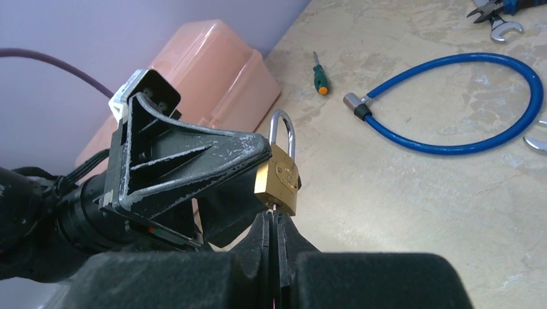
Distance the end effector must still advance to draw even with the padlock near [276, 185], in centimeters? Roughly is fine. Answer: About 1 cm.
